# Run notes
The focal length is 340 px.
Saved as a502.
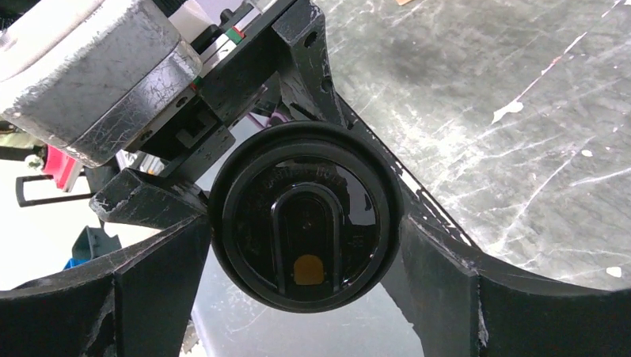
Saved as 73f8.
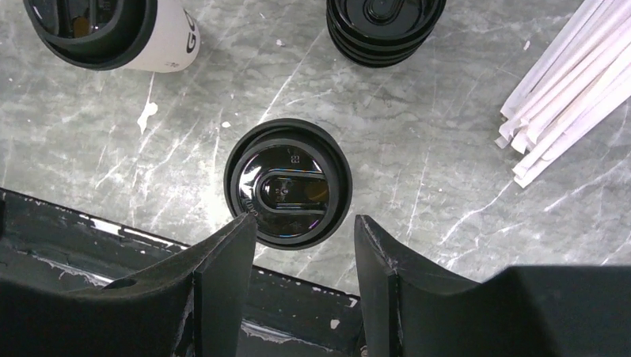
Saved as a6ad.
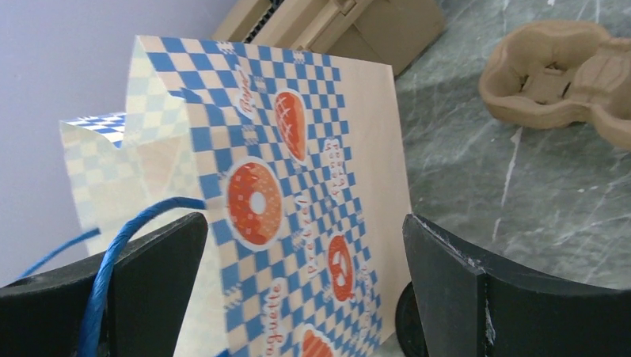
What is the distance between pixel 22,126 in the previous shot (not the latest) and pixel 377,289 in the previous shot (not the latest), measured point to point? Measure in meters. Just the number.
0.436
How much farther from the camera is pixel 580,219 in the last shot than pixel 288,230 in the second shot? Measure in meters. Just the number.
0.108
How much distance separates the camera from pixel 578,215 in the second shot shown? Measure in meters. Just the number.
0.327
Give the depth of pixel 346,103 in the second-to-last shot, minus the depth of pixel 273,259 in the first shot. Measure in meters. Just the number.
0.180
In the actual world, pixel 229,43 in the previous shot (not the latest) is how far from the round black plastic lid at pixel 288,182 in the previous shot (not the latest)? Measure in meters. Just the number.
0.187
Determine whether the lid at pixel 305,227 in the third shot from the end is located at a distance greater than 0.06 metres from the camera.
Yes.
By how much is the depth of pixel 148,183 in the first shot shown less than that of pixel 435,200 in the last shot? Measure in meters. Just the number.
0.308
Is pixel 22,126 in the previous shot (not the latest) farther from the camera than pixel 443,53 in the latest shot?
No.
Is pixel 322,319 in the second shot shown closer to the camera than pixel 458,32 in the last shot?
Yes.
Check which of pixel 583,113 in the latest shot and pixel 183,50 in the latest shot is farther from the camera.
pixel 583,113 in the latest shot
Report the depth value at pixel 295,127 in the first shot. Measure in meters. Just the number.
0.150
